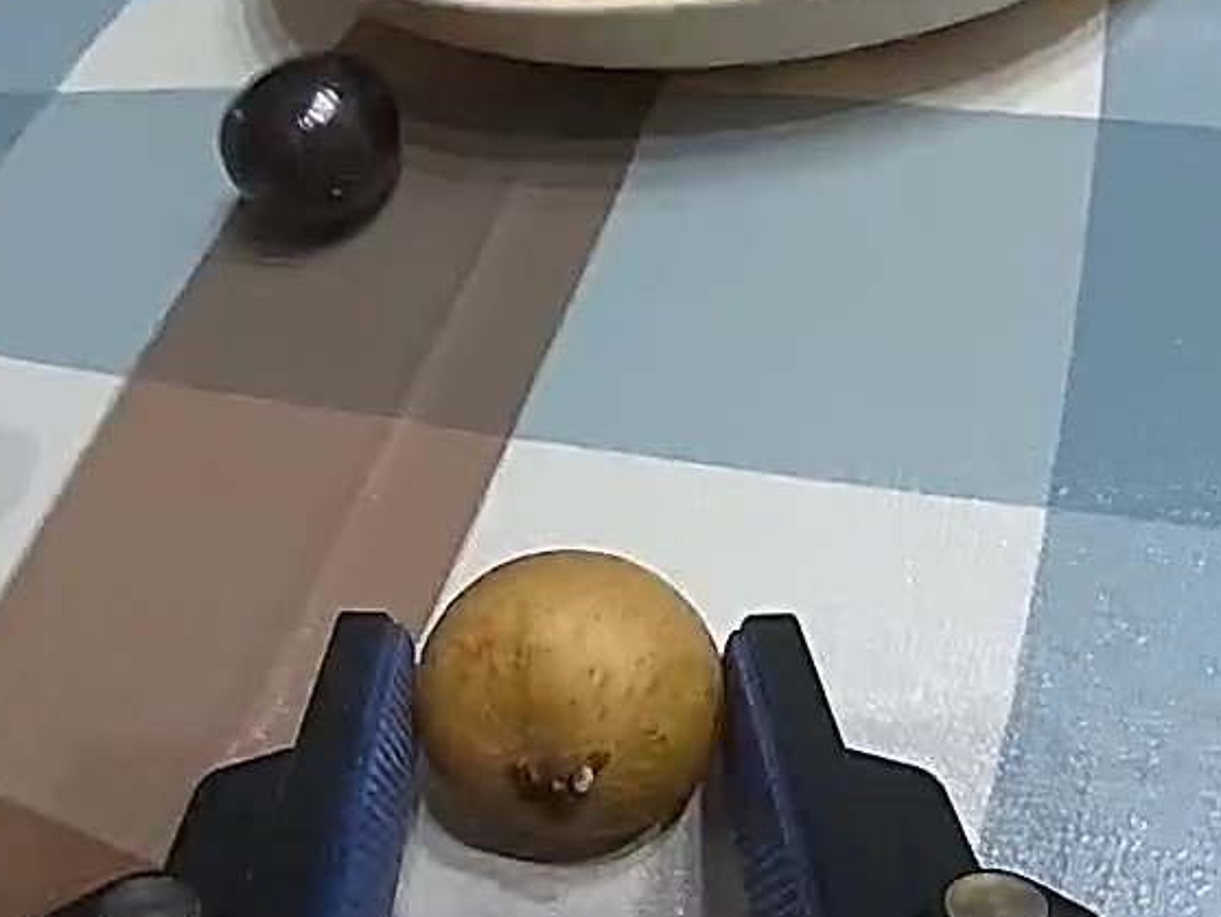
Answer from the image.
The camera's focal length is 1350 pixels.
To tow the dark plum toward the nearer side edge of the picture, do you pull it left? yes
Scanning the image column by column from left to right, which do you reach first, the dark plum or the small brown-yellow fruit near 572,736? the dark plum
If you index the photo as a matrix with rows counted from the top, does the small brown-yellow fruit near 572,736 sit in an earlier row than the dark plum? no
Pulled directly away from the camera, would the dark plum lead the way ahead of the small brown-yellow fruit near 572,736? yes
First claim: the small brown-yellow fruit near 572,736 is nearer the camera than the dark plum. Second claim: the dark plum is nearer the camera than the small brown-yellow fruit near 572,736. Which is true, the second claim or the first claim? the first claim
